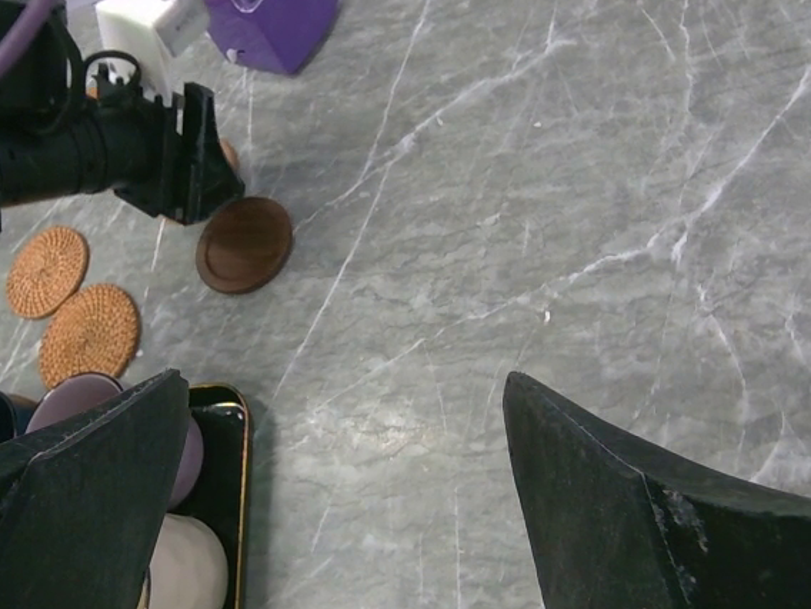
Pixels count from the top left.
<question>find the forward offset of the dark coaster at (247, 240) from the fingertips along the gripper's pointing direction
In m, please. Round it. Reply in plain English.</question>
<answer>Measured along the approach axis, the fingertips are short of the dark coaster at (247, 240) by 0.26 metres.</answer>
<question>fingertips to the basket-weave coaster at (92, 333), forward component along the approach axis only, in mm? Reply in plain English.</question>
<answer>In the pointing direction, the distance still to close between the jaws and the basket-weave coaster at (92, 333) is 220 millimetres.</answer>
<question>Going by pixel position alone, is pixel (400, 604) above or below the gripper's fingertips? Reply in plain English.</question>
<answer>In the picture, pixel (400, 604) is below the gripper's fingertips.</answer>
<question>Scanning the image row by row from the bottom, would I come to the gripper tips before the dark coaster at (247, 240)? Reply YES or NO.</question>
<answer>YES.</answer>
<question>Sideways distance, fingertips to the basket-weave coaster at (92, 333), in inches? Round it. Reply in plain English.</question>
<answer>The left/right displacement of the basket-weave coaster at (92, 333) relative to the tool tip is 9 inches left.</answer>
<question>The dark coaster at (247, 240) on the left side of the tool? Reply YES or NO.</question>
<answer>YES</answer>
